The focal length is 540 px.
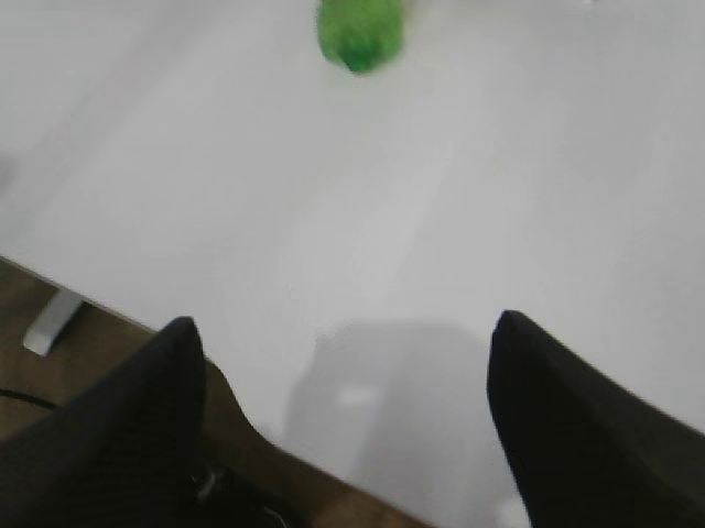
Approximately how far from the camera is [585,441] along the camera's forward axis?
7.9 cm

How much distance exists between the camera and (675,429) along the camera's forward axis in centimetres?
7.7

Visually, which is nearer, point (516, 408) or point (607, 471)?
point (607, 471)

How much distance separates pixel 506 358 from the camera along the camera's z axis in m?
0.109

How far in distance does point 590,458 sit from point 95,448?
0.224 ft

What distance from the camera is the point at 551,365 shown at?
3.68 inches

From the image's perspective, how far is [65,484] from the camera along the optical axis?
0.212 ft

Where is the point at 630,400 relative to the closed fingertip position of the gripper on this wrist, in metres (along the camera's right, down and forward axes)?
(0.044, -0.001, -0.037)

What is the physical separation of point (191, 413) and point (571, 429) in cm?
7.2

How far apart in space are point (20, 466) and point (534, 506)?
8.3 centimetres

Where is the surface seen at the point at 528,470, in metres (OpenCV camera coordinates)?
(0.032, 0.042, 0.102)

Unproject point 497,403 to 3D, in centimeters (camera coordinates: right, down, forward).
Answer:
(3.0, 3.4, 11.6)

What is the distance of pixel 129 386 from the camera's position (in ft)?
0.288

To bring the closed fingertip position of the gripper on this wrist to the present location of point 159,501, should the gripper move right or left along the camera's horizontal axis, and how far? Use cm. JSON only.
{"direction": "left", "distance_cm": 3.3}

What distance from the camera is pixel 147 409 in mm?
90

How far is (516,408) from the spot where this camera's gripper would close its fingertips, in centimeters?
3.7

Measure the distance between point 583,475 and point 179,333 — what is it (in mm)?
75

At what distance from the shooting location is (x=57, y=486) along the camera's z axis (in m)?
0.063

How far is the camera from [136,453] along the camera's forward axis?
0.086m

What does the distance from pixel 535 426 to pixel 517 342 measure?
0.051ft

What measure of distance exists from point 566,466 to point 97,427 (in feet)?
0.231

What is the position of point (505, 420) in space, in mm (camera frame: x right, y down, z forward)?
(31, 37, 112)
